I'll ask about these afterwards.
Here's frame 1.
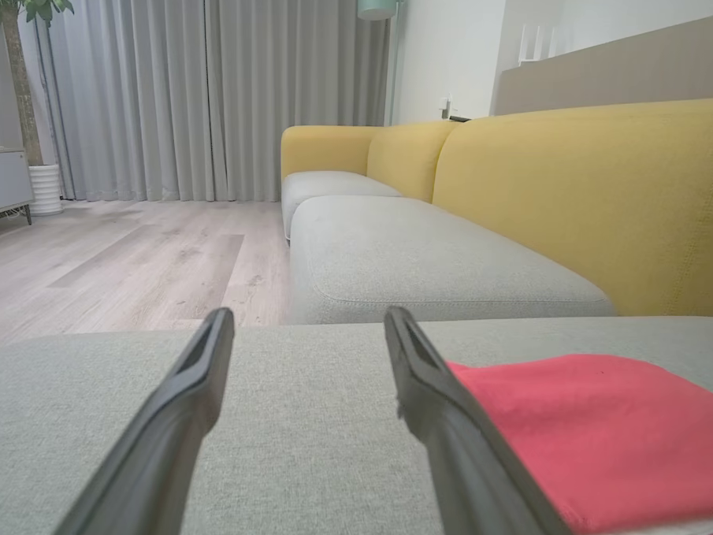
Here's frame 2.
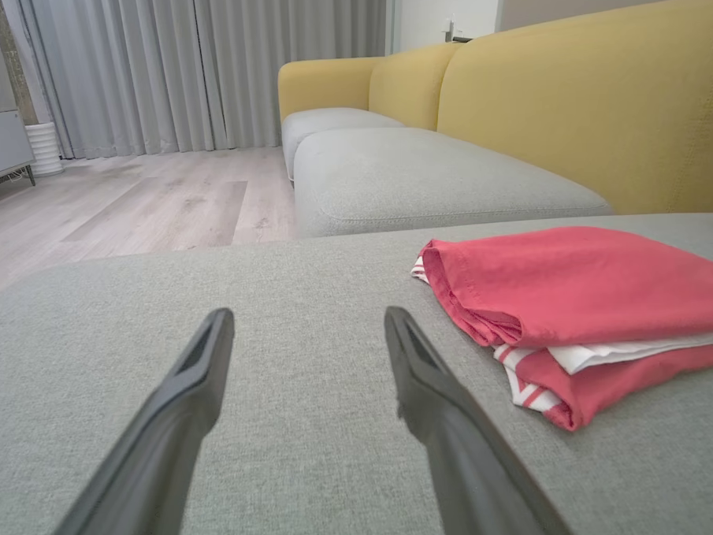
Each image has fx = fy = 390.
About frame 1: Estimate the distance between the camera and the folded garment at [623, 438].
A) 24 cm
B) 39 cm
A
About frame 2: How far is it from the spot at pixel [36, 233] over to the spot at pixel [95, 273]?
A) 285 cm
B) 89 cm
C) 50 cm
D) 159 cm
D
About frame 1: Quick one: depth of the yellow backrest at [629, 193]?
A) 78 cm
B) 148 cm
A
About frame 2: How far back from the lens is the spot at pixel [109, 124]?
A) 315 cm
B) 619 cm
A
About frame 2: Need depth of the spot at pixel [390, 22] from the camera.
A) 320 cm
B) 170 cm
A
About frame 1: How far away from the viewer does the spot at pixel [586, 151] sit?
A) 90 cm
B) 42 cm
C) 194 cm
A
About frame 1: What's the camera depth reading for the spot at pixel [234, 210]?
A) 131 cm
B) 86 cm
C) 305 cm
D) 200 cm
C
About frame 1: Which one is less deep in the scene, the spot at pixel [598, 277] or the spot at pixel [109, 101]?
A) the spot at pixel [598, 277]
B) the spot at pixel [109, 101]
A
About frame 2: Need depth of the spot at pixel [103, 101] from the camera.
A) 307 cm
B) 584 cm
A
